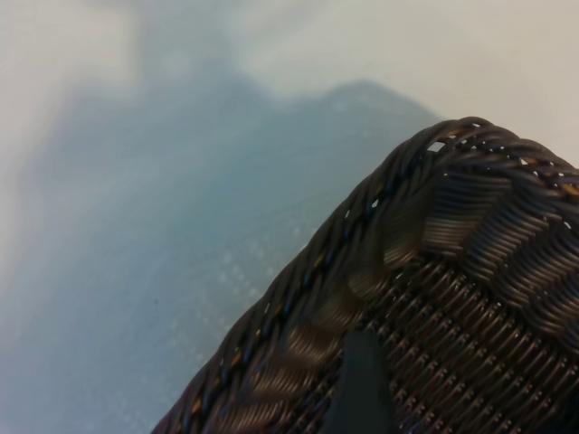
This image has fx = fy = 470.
Find the wicker. Give the pixel, then the depth in inches.
Answer:
(469, 235), 7.9 inches
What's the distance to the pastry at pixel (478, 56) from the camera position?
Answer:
Not in the image
what is distance of point (33, 111) to the camera
Answer:
Approx. 9.0 inches
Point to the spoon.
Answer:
No spoon in this image
